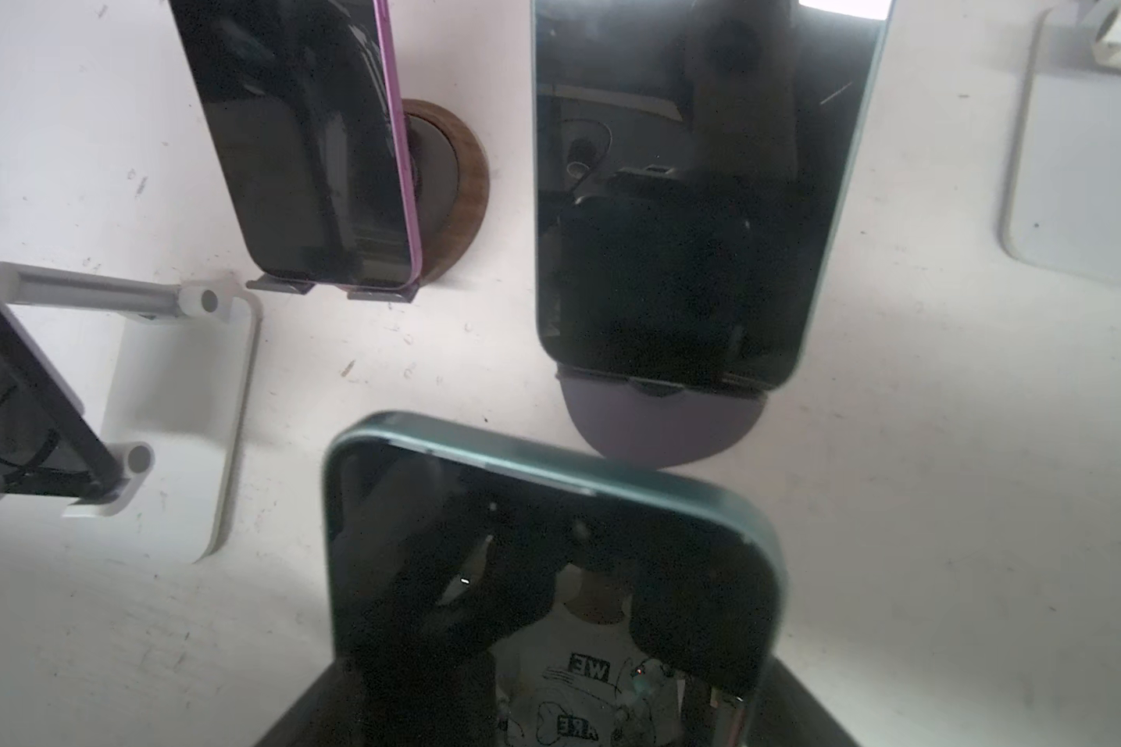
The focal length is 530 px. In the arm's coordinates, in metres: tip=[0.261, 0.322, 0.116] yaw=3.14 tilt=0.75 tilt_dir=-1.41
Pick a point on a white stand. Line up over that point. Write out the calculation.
White stand: at (176, 423)
Where the gripper would land: (558, 684)
Error right in the image ≈ -0.186 m
Error up in the image ≈ 0.069 m
Image right, in the arm's axes = (cos(yaw), sin(yaw)) = (cos(3.14), sin(3.14)) = (-1.000, 0.002)
Image up, in the arm's axes = (-sin(yaw), cos(yaw)) = (-0.002, -1.000)
Move = error right · image right + error up · image up = -0.186 · (-1.000, 0.002) + 0.069 · (-0.002, -1.000) = (0.186, -0.069) m
Target = tip + move = (0.261, 0.322) + (0.186, -0.069) = (0.447, 0.253) m
Distance to move = √(0.186² + (-0.069)²) = 0.198 m
Lined up to begin with (within 0.02 m)? 0.198 ≥ 0.02, so no
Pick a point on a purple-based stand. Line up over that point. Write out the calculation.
Purple-based stand: at (663, 423)
Where the gripper would land: (558, 684)
Error right in the image ≈ 0.026 m
Error up in the image ≈ 0.066 m
Image right, in the arm's axes = (cos(yaw), sin(yaw)) = (cos(3.14), sin(3.14)) = (-1.000, 0.002)
Image up, in the arm's axes = (-sin(yaw), cos(yaw)) = (-0.002, -1.000)
Move = error right · image right + error up · image up = 0.026 · (-1.000, 0.002) + 0.066 · (-0.002, -1.000) = (-0.026, -0.066) m
Target = tip + move = (0.261, 0.322) + (-0.026, -0.066) = (0.235, 0.256) m
Distance to move = √((-0.026)² + (-0.066)²) = 0.071 m
Lined up to begin with (within 0.02 m)? 0.071 ≥ 0.02, so no
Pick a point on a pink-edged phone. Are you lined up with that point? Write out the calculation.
Pink-edged phone: at (306, 109)
Where the gripper would land: (558, 684)
Error right in the image ≈ -0.090 m
Error up in the image ≈ 0.152 m
Image right, in the arm's axes = (cos(yaw), sin(yaw)) = (cos(3.14), sin(3.14)) = (-1.000, 0.002)
Image up, in the arm's axes = (-sin(yaw), cos(yaw)) = (-0.002, -1.000)
Move = error right · image right + error up · image up = -0.090 · (-1.000, 0.002) + 0.152 · (-0.002, -1.000) = (0.090, -0.152) m
Target = tip + move = (0.261, 0.322) + (0.090, -0.152) = (0.351, 0.170) m
Distance to move = √(0.090² + (-0.152)²) = 0.177 m
Lined up (within 0.02 m)? 0.177 ≥ 0.02, so no
